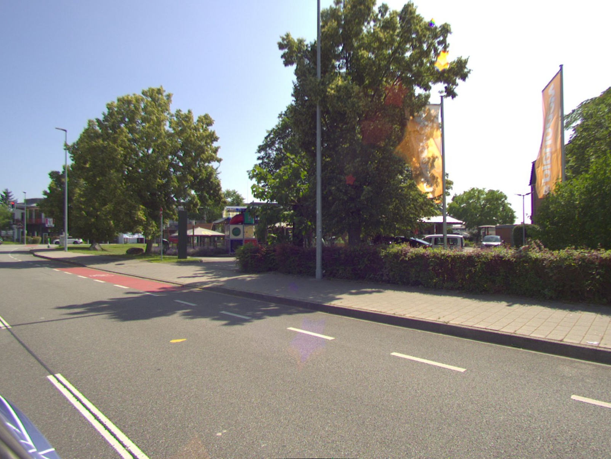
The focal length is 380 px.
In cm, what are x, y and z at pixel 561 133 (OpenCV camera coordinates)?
(728, -265, 1060)

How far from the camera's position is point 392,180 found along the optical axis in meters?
12.2

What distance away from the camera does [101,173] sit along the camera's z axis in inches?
895

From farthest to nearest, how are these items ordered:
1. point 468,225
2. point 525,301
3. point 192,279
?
point 468,225
point 192,279
point 525,301

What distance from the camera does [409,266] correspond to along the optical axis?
981 centimetres

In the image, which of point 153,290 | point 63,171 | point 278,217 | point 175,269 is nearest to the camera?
point 153,290

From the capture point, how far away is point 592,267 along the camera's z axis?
710 centimetres

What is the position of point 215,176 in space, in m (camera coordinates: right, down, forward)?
(-5.99, -3.47, 25.80)

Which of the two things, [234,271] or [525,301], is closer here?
[525,301]

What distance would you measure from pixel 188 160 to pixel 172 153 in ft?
3.42

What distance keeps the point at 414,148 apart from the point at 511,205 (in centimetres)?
7317

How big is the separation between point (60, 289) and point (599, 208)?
14.1 meters

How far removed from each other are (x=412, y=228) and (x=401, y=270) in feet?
15.5

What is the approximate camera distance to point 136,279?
1421cm

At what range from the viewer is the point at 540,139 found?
1216 cm

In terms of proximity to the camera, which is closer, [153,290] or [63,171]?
[153,290]

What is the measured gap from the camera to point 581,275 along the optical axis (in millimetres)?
7230

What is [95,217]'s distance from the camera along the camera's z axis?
133 feet

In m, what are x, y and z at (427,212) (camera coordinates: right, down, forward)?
(4.30, -0.59, 13.26)

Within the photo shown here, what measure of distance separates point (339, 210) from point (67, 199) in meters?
36.3

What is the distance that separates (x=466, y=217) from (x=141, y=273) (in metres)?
72.4

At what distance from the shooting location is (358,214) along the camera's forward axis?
44.4ft
